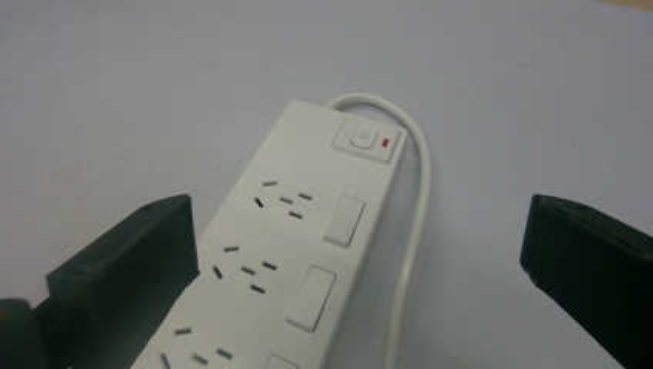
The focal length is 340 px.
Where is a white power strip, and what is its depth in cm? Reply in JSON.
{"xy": [285, 254], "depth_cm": 17.4}
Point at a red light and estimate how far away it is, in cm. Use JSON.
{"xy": [385, 143], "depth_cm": 20.8}
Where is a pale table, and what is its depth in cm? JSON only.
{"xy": [116, 93], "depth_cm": 28.8}
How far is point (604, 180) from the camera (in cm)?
21.7
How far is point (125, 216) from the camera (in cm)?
22.1
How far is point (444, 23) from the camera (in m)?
0.315
